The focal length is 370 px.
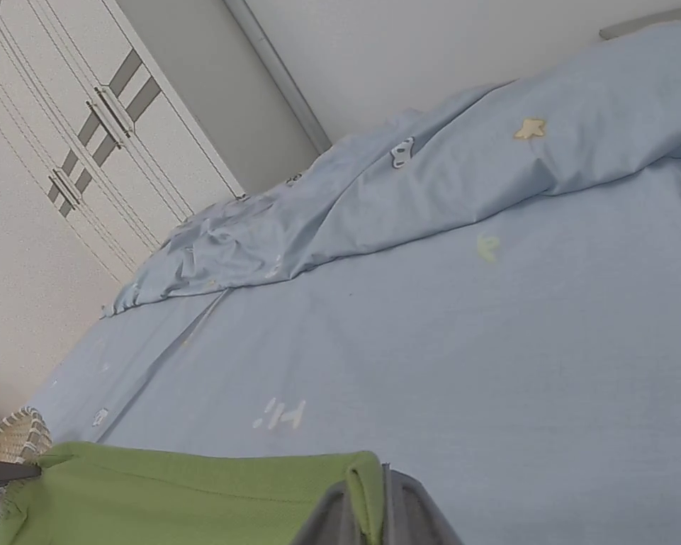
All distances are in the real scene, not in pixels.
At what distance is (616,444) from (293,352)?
277mm

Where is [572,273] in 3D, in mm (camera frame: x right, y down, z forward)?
(165, -1, 232)

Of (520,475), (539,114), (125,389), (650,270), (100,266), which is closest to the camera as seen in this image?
(520,475)

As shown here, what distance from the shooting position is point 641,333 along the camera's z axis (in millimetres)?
165

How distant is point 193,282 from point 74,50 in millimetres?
1221

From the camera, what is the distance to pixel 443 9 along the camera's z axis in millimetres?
1066

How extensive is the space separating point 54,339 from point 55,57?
185.1 cm

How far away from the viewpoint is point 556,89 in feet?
1.159

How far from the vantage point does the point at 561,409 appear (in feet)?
0.535

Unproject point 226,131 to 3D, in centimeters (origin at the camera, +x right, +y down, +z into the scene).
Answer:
(-40.8, -50.2, 124.4)

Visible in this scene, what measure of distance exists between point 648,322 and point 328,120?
1546 millimetres

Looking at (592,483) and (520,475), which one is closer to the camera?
(592,483)

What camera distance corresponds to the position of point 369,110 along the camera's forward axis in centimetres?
143.0

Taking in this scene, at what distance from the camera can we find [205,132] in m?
1.173

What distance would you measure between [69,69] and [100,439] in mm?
1519

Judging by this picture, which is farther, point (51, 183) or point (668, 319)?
point (51, 183)

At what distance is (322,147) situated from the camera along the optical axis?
1.595m

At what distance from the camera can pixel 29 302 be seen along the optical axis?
2038 millimetres

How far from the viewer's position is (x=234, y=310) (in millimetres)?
521

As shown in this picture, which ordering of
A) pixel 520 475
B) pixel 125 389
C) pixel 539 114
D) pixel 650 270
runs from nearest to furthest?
1. pixel 520 475
2. pixel 650 270
3. pixel 539 114
4. pixel 125 389

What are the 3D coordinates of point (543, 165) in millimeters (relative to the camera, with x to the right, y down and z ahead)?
(192, -105, 315)

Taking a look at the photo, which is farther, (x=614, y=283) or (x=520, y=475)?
(x=614, y=283)

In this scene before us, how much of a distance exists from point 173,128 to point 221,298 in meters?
0.906
